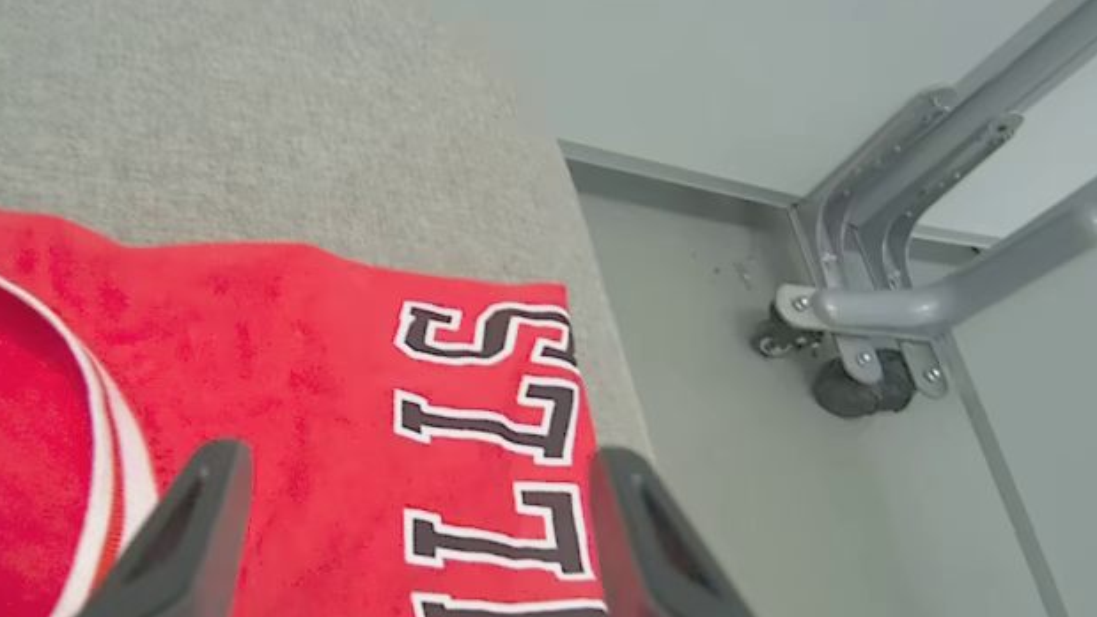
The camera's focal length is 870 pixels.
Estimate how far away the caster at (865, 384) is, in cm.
78.4
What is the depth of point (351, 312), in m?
0.23
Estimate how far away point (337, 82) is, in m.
0.30
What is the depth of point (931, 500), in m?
0.76
